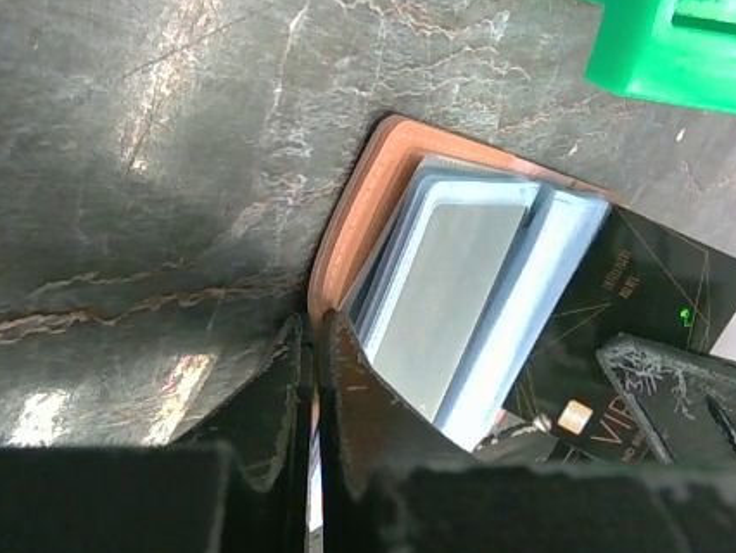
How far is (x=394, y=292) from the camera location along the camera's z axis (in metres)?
0.157

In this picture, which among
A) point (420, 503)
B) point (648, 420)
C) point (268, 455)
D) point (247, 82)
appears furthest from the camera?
point (648, 420)

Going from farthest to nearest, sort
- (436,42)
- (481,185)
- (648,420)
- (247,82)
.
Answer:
(648,420), (481,185), (436,42), (247,82)

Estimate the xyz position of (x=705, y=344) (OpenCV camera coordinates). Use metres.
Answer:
(0.113, 0.023, 0.234)

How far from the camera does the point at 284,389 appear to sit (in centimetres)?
10.1

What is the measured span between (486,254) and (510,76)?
49mm

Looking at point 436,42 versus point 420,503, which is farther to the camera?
point 436,42

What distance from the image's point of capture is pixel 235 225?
12.0 centimetres

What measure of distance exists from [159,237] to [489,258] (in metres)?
0.106

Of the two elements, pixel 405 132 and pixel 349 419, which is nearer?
pixel 349 419

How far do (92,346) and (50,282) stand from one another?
0.017 meters

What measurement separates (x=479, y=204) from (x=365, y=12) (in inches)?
2.57

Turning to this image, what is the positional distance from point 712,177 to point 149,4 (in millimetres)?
348

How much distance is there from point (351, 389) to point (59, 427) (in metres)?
0.053

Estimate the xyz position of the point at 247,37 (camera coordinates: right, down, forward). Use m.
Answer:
(-0.018, -0.036, 0.101)

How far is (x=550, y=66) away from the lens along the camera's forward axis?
17.3 cm

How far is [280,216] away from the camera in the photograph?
0.128 m

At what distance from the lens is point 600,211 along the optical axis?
0.234 meters

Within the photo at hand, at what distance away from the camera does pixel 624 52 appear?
0.415ft

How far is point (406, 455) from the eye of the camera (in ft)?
0.260

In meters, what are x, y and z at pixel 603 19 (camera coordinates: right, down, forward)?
(0.044, -0.048, 0.127)

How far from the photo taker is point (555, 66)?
6.88 inches
